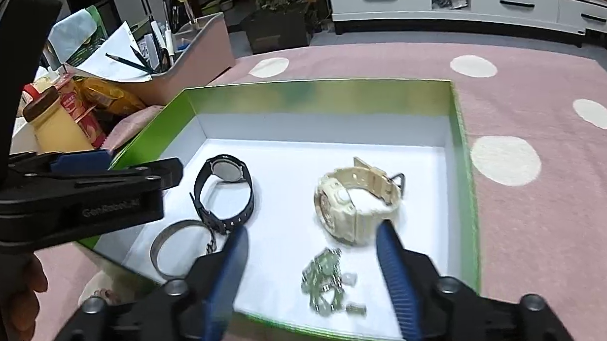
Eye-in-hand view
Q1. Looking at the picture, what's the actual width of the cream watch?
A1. 6 cm.

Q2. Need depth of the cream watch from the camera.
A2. 20 cm.

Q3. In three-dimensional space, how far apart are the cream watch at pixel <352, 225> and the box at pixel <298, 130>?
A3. 14 cm.

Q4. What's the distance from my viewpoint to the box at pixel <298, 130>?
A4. 31 cm.

